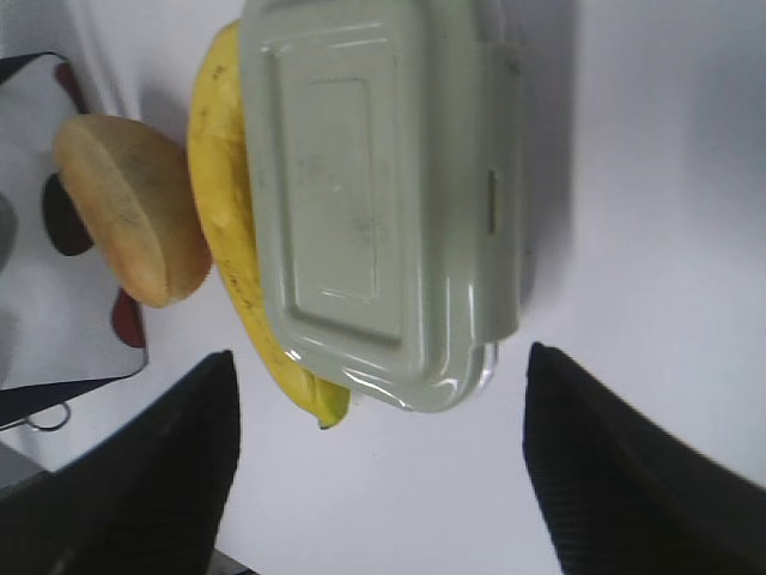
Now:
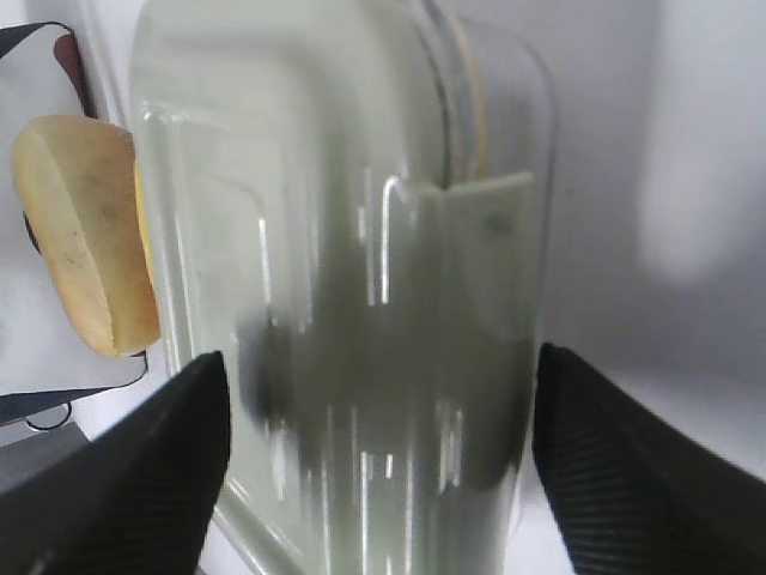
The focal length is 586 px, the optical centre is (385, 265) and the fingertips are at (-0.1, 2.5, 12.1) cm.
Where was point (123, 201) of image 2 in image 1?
[164, 175]
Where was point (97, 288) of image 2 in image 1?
[152, 240]
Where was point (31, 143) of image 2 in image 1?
[76, 134]
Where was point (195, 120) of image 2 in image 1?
[312, 41]
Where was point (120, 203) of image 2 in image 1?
[161, 176]
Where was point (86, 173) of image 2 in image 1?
[131, 153]
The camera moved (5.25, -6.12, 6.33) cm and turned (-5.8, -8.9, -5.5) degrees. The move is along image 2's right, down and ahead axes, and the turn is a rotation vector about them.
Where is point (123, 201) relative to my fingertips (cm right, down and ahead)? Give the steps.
Match in image 1: (164, 175)
Lens distortion: small
Corrected for the turn = (164, 175) rotated by (5.8, 8.9, 5.5) degrees = (271, 102)
Parallax in x = 271 - 123 = 148 px
Pixels from centre = 271 - 385 = -114 px
Depth = (focal length * move right - pixels from centre * move ahead) / parallax = (586 * 5.25 - (-114) * 6.33) / 148 = (3076.5 - (-721.62)) / 148 = 3798.12 / 148 = 25.7 cm
Right of the camera = (x - centre x) * depth / focal length = (123 - 385) * 25.7 / 586 = -11.5 cm
Down from the camera = (y - centre y) * depth / focal length = (201 - 265) * 25.7 / 586 = -2.8 cm
Offset = (right, down, depth) - fingertips = (-11.5, -2.8, 25.7) - (-0.1, 2.5, 12.1) = (-11.4, -5.3, 13.6) cm
Between the fingers? no
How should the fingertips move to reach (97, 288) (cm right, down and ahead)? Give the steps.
Match in image 1: (152, 240)
Lens distortion: small
Corrected for the turn = (152, 240) rotated by (5.8, 8.9, 5.5) degrees = (256, 165)
Parallax in x = 256 - 97 = 159 px
Pixels from centre = 256 - 385 = -129 px
Depth = (focal length * move right - pixels from centre * move ahead) / parallax = (586 * 5.25 - (-129) * 6.33) / 159 = (3076.5 - (-816.57)) / 159 = 3893.07 / 159 = 24.5 cm
Right of the camera ~ -11.9 cm
Down from the camera ~ 0.9 cm
Offset = (right, down, depth) - fingertips = (-11.9, 0.9, 24.5) - (-0.1, 2.5, 12.1) = (-11.8, -1.6, 12.4) cm
Between the fingers? no
